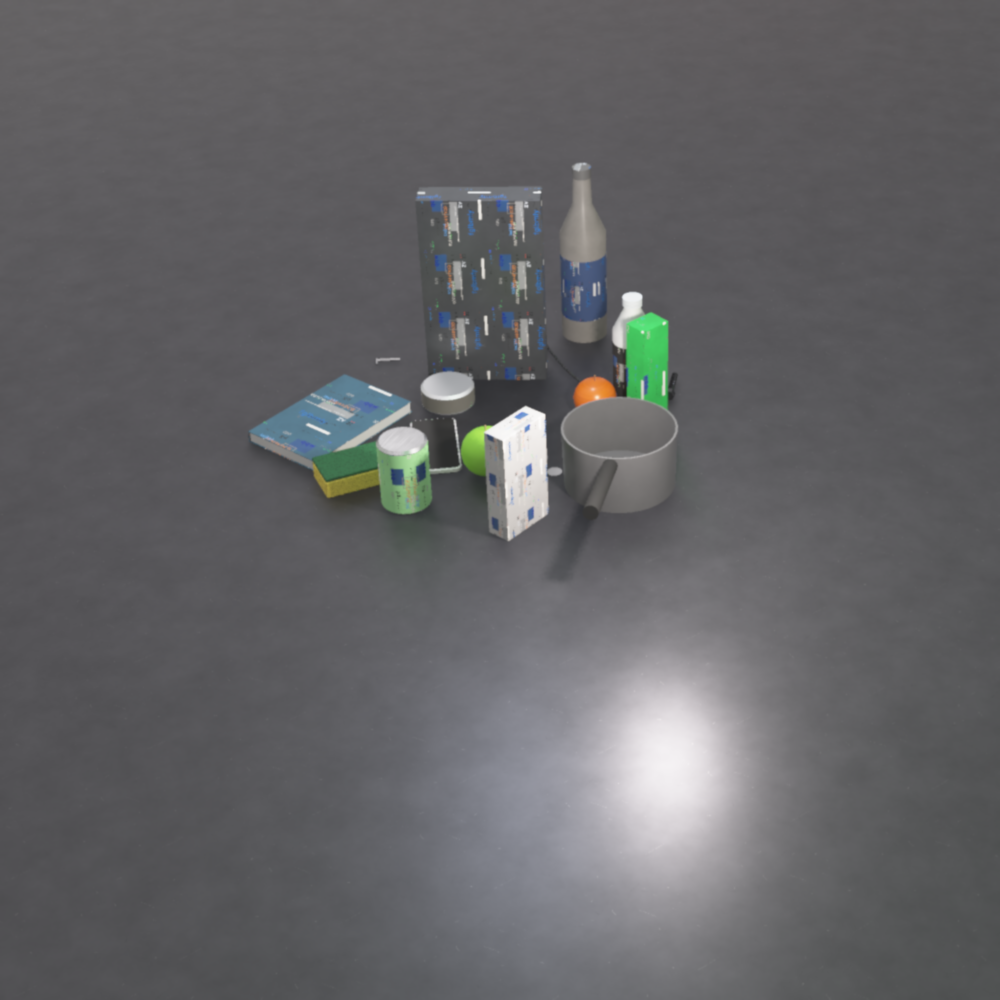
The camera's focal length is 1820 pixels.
The phone at [441, 444] is how far from the camera? Measure in metres. Just the number. -> 2.80
Find the depth of the book at [330, 420]. Measure in metres. Just the number. -> 2.85
Straight-line distance, the phone at [441, 444] to the sponge at [347, 470]? Measure in metres. Just the number. -> 0.17
Give the depth of the spot at [146, 454] relative to the camera. Measure in metres. Just the number. -> 2.83
Out of the spot at [30, 806] and the spot at [586, 337], which one is the farther away? -> spot at [586, 337]
how far away is the can at [447, 393] from the camera in this shot
Measure in metres. Just the number. -> 2.87
Farther one, the sponge at [347, 470] or the spot at [273, 266]? -> spot at [273, 266]
How do the spot at [363, 410] and the spot at [59, 864] compare, which is closer to the camera? -> spot at [59, 864]
